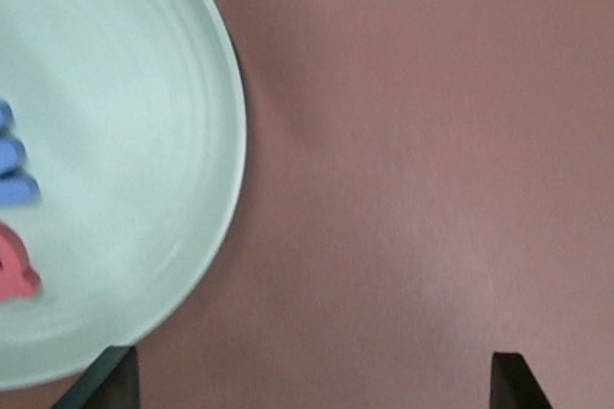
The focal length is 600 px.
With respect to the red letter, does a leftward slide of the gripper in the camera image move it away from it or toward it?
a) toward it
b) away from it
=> a
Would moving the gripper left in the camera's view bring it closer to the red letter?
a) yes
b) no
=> a
